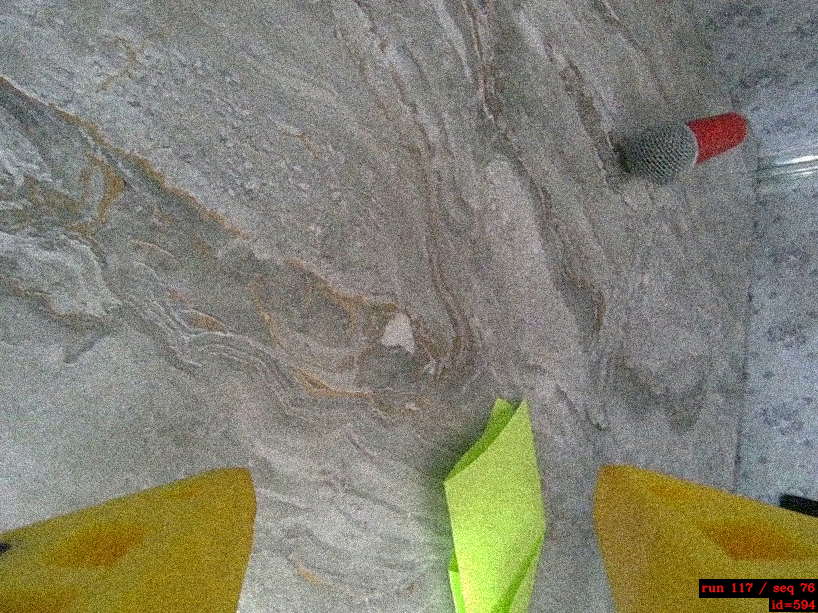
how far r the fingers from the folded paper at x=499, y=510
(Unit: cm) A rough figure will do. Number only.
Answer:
21
